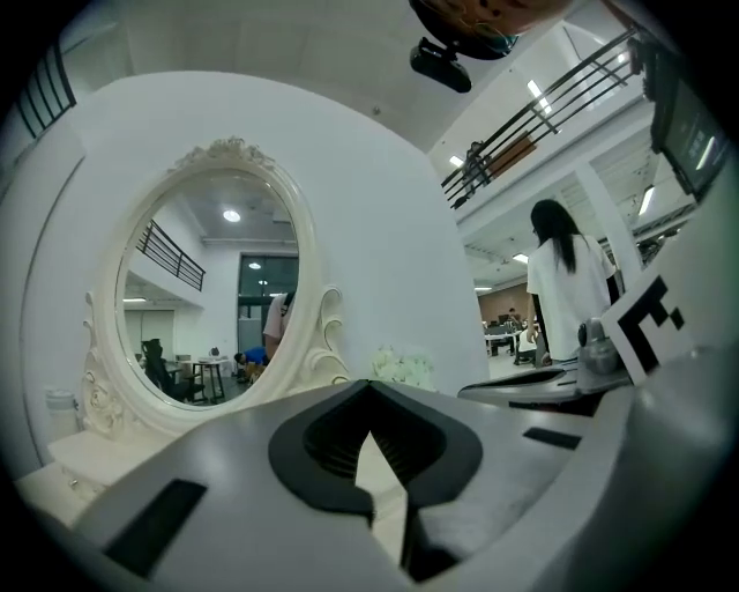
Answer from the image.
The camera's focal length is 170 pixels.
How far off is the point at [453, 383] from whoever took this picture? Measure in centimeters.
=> About 48.6 cm
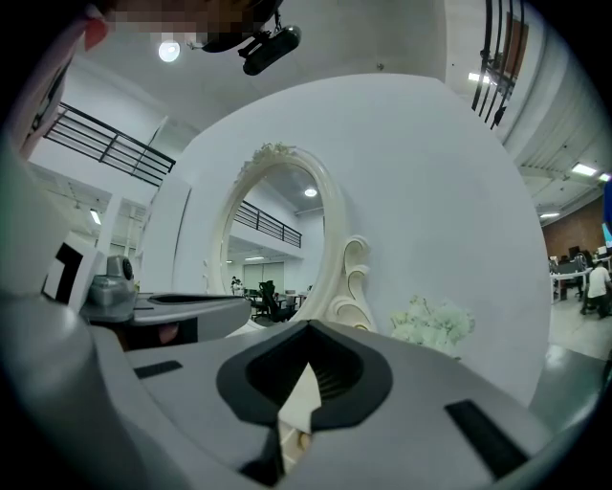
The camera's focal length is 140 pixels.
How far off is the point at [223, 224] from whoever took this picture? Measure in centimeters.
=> About 55.7 cm
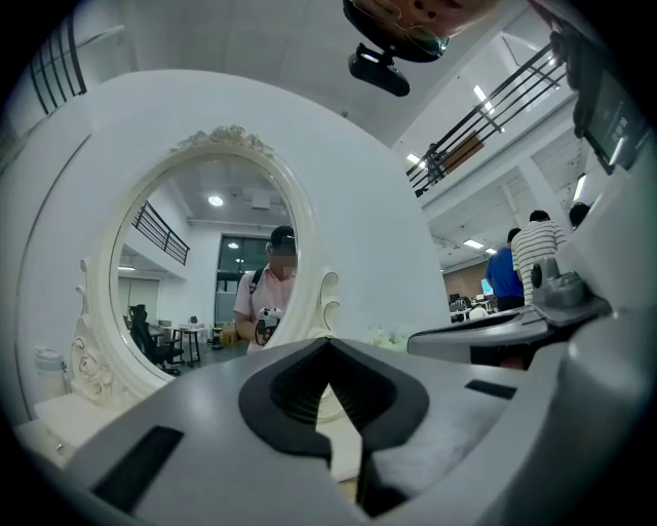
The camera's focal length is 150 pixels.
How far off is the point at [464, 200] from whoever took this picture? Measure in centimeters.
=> About 199.2 cm
